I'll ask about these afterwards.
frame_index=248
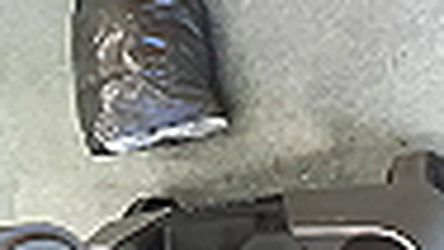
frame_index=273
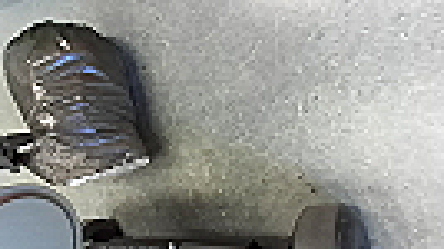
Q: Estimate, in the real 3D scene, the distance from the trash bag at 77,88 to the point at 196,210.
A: My estimate is 32.4 centimeters.
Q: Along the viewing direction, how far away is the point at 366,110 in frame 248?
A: It's roughly 69.6 centimeters from the lens.
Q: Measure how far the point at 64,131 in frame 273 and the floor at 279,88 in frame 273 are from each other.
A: Straight line: 37.2 centimeters.
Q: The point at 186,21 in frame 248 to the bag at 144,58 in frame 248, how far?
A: It comes to 11.1 centimeters.
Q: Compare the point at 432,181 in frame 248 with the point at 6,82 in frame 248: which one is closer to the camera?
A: Closer: the point at 432,181 in frame 248
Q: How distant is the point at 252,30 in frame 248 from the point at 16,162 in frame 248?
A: Around 91.7 centimeters.
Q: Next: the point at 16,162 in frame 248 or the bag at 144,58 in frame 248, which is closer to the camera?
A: The bag at 144,58 in frame 248 sits closer.
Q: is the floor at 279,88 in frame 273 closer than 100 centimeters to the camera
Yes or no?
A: yes
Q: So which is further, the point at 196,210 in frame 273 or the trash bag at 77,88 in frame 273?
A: The point at 196,210 in frame 273 is more distant.
